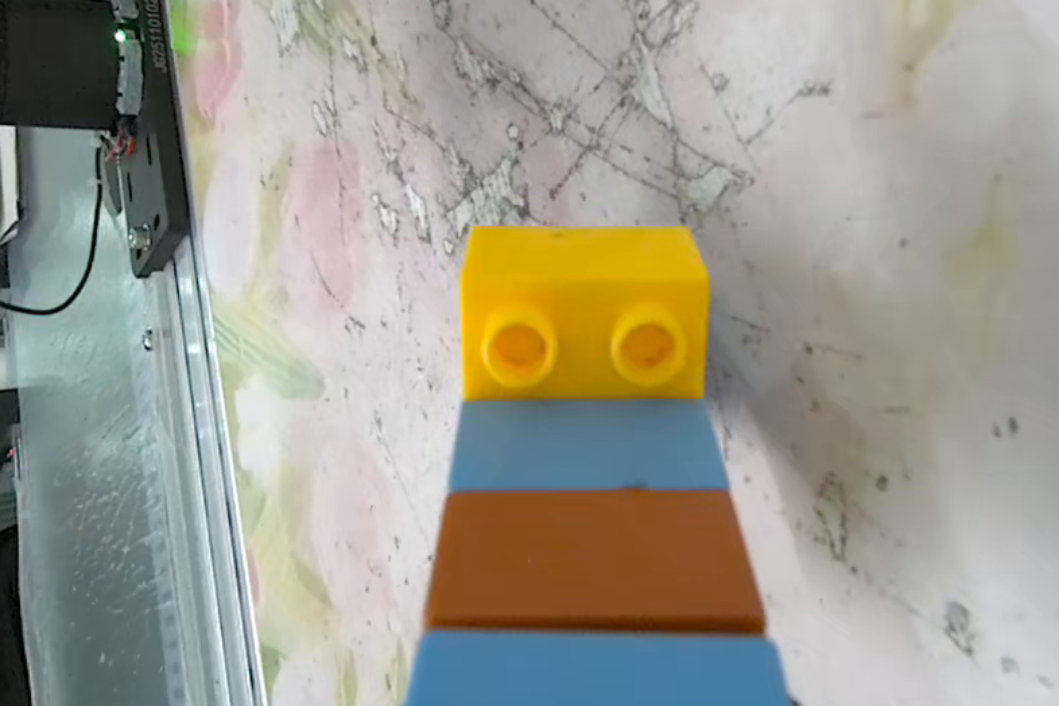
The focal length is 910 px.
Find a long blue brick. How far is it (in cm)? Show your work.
Position in the image: (524, 441)
Opposite edges: (455, 446), (716, 443)
Span in the image = sqrt((716 - 455)**2 + (446 - 443)**2) = 261 px
Actual span ~ 3.1 cm
Depth = focal length * actual span / span in the image = 910 * 3.1 / 261 = 10.8 cm
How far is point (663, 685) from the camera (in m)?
0.075
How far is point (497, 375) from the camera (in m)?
0.115
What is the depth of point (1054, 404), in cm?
12.2
